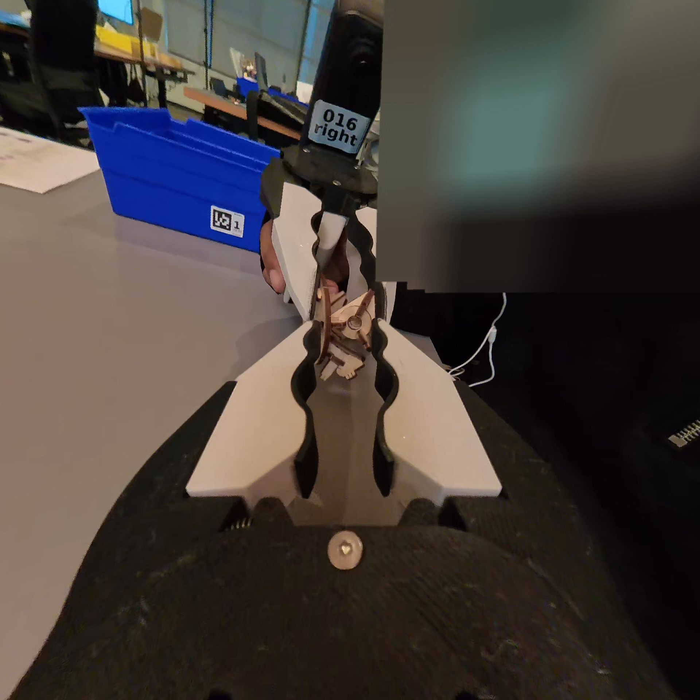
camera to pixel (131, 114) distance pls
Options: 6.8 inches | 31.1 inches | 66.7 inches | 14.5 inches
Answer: 14.5 inches
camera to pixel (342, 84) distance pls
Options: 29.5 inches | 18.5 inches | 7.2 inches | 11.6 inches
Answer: 7.2 inches
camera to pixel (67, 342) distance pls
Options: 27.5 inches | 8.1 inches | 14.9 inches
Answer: 8.1 inches
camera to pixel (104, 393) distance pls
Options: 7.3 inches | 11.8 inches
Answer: 7.3 inches
